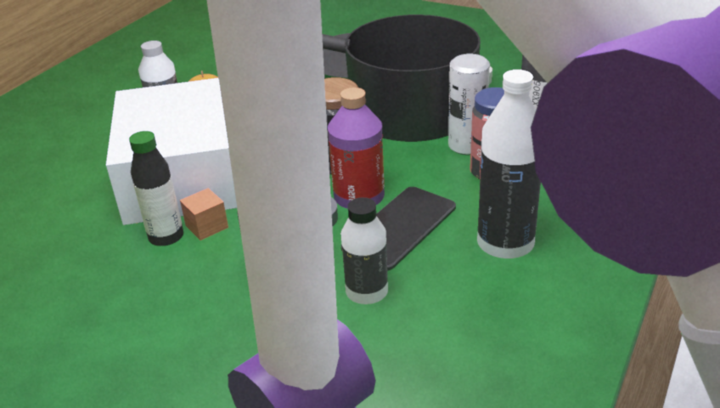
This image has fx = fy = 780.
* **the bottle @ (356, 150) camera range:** 96.3 cm
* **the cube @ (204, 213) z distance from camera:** 96.4 cm
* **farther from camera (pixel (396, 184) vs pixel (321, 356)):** pixel (396, 184)
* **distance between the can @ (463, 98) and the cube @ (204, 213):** 37.6 cm
